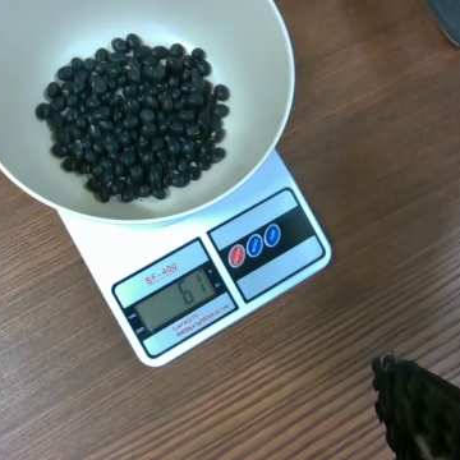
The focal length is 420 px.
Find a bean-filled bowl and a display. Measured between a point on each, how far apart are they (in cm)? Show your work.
Bean-filled bowl: pixel (81, 123), depth: about 26.3 cm
Display: pixel (191, 291), depth: about 27.9 cm
Gap in the image plane: about 12.9 cm
Depth gap = 27.9 - 26.3 = 1.6 cm
Distance = sqrt(gap in the image plane^2 + depth gap^2) = sqrt(12.9^2 + 1.6^2) = 13.0 cm
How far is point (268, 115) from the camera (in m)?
0.230
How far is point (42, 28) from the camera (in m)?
0.251
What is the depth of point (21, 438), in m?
0.273
